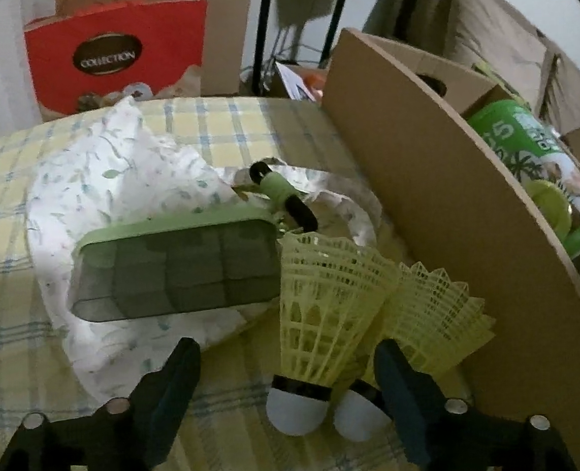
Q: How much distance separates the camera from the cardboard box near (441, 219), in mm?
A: 168mm
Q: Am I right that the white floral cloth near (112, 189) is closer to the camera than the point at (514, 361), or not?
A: No
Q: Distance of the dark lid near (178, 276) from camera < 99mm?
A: No
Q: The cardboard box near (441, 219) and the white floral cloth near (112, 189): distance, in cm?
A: 19.6cm
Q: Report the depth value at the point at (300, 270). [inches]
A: 4.7in
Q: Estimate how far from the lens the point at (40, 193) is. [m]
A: 0.146m
